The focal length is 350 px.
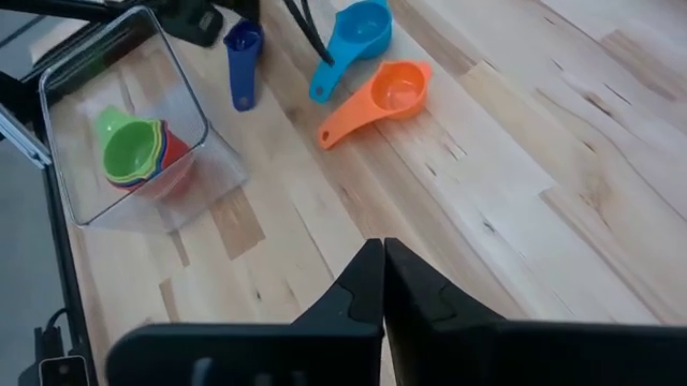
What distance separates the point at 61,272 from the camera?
1.382 ft

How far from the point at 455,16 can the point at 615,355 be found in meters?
0.444

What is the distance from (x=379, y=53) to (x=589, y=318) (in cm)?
33.6

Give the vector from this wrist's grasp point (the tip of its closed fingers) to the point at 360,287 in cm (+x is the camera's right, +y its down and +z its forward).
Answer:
(-0.8, 0.1, -3.7)

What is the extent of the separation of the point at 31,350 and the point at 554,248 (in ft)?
1.843

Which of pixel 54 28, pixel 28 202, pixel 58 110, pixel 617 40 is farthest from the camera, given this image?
pixel 54 28

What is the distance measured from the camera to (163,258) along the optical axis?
1.299ft

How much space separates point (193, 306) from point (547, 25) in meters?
0.482

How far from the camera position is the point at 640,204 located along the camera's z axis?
0.290 metres

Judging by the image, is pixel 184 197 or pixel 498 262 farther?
pixel 184 197

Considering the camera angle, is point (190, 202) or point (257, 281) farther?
point (190, 202)

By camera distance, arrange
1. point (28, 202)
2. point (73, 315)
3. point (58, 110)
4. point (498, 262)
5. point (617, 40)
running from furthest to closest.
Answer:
point (58, 110)
point (28, 202)
point (73, 315)
point (617, 40)
point (498, 262)

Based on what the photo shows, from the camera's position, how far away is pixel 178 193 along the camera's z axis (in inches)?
14.86

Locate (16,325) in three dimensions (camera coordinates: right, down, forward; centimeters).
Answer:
(-39.4, 15.8, 41.2)

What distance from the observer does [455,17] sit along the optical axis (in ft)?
1.325

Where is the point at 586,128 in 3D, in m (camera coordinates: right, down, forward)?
(0.225, -0.061, 0.323)

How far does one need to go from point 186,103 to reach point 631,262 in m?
0.520

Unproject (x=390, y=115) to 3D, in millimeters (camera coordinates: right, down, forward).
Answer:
(45, -80, 354)

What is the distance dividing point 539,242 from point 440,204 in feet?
0.297

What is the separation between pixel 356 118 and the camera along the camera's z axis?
0.364 m

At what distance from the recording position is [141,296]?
1.270ft

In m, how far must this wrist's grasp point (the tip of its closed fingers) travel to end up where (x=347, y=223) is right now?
0.245

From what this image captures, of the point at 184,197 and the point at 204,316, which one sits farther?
the point at 184,197

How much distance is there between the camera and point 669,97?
0.312 meters

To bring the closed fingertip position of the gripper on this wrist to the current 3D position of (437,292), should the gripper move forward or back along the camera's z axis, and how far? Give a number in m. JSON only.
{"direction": "back", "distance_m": 0.039}

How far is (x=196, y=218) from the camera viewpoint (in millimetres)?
404

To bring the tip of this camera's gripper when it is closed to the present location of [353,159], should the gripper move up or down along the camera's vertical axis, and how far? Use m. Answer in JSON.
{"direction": "up", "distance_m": 0.056}
